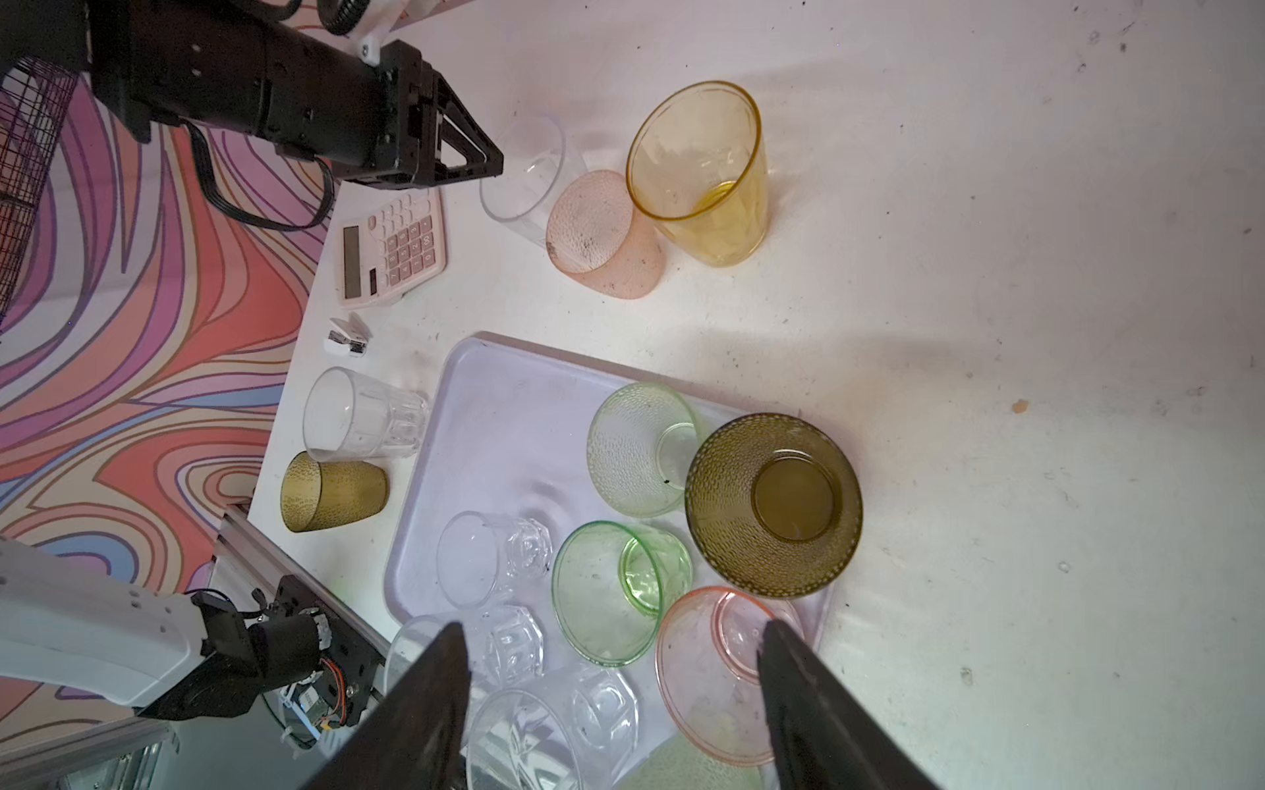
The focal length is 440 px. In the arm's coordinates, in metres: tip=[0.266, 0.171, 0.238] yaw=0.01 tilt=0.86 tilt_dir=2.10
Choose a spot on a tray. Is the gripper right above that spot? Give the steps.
Tray: at (520, 396)
Where the gripper would land: (741, 574)
Error right in the image ≈ -0.212 m
Error up in the image ≈ 0.124 m
Image right, in the arm's axes = (cos(yaw), sin(yaw)) = (cos(0.01), sin(0.01)) = (1.000, 0.010)
Image up, in the arm's axes = (-sin(yaw), cos(yaw)) = (-0.010, 1.000)
Move = error right × image right + error up × image up = -0.212 × (1.000, 0.010) + 0.124 × (-0.010, 1.000) = (-0.213, 0.122) m
Goal = tip + move = (0.266, 0.171) + (-0.213, 0.122) = (0.053, 0.293) m
Length of the move = √((-0.213)² + 0.122²) = 0.245 m
Lined up (within 0.02 m)? 0.245 ≥ 0.02, so no
